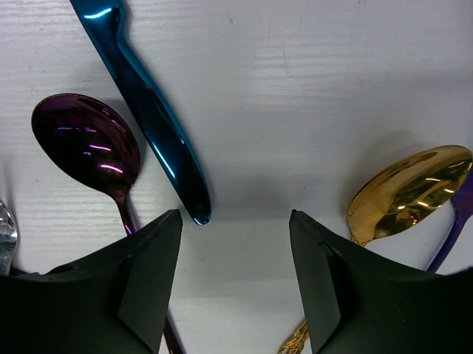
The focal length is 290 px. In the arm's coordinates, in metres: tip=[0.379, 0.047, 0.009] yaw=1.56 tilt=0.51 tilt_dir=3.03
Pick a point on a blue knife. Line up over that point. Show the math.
Blue knife: at (102, 18)
Where the gripper would land: (233, 211)
Gap right in the image ≈ -0.053 m
Gap up in the image ≈ 0.091 m
Image right, in the arm's axes = (cos(yaw), sin(yaw)) = (cos(1.56), sin(1.56)) = (0.011, 1.000)
Image up, in the arm's axes = (-sin(yaw), cos(yaw)) = (-1.000, 0.011)
Move = gap right × image right + gap up × image up = -0.053 × (0.011, 1.000) + 0.091 × (-1.000, 0.011) = (-0.092, -0.052) m
New position = tip + move = (0.379, 0.047) + (-0.092, -0.052) = (0.287, -0.005) m
Length of the move = √((-0.092)² + (-0.052)²) = 0.106 m
Lined up to begin with (within 0.02 m)? 0.106 ≥ 0.02, so no
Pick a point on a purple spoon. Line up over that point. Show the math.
Purple spoon: at (81, 133)
Where the gripper would land: (233, 211)
Gap right in the image ≈ -0.063 m
Gap up in the image ≈ 0.047 m
Image right, in the arm's axes = (cos(yaw), sin(yaw)) = (cos(1.56), sin(1.56)) = (0.011, 1.000)
Image up, in the arm's axes = (-sin(yaw), cos(yaw)) = (-1.000, 0.011)
Move = gap right × image right + gap up × image up = -0.063 × (0.011, 1.000) + 0.047 × (-1.000, 0.011) = (-0.048, -0.062) m
New position = tip + move = (0.379, 0.047) + (-0.048, -0.062) = (0.331, -0.015) m
Length of the move = √((-0.048)² + (-0.062)²) = 0.078 m
Lined up to begin with (within 0.02 m)? 0.078 ≥ 0.02, so no
